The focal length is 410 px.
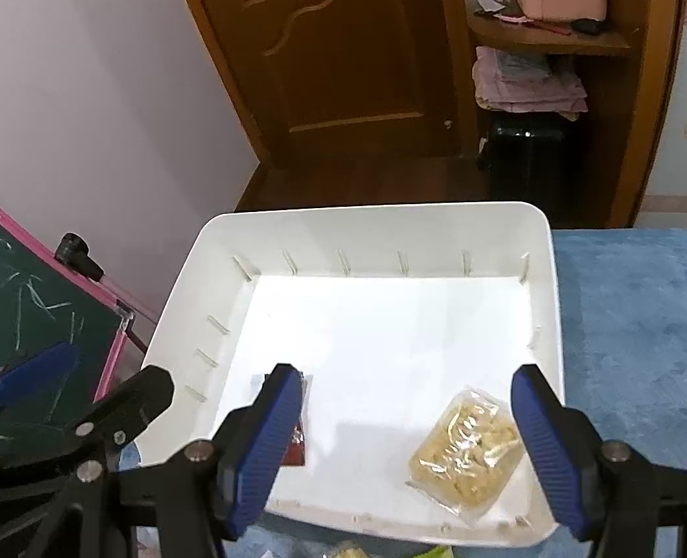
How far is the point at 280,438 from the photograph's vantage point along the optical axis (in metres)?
0.100

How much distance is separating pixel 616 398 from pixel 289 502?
27.3 centimetres

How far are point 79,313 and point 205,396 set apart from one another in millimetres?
410

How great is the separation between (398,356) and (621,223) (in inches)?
29.27

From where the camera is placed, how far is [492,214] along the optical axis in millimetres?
299

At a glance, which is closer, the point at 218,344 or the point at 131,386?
the point at 131,386

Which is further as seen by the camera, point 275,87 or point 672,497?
point 275,87

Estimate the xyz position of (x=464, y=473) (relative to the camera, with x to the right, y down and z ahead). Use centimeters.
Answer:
(7.7, 13.3, 24.1)

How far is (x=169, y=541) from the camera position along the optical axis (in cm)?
5.5

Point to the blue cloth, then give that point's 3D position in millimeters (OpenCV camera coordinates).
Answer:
(668, 339), at (274, 56, 258)

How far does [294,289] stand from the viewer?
0.414 metres

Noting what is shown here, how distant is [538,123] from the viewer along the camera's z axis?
85.9cm

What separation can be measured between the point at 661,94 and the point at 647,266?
442 millimetres

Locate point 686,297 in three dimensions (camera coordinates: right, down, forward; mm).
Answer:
(311, 20, 270)

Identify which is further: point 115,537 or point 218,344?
point 218,344

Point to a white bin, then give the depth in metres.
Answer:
(366,217), 0.336 metres

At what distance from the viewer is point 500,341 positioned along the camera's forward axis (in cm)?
31.5

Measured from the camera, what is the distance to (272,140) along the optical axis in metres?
1.603

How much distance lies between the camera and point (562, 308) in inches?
12.25

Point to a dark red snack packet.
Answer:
(300, 444)
